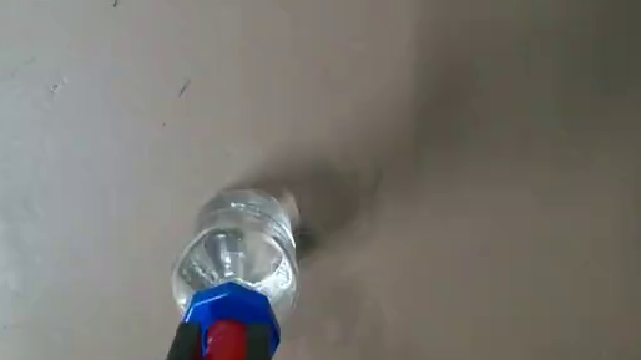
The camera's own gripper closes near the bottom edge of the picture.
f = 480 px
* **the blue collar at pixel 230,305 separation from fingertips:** 1.4 cm
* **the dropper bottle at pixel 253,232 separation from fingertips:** 6.7 cm
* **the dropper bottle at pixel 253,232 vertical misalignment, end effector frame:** 2.4 cm up
